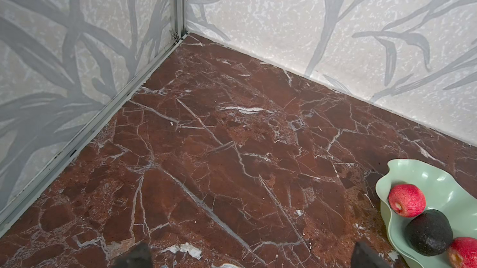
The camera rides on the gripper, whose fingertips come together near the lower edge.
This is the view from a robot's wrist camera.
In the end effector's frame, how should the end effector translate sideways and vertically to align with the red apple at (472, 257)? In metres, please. 0.343 m right, 0.222 m down
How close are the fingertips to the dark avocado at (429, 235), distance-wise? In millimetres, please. 398 mm
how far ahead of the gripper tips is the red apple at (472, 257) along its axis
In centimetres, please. 15.1 cm
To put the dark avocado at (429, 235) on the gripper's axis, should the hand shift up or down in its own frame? down
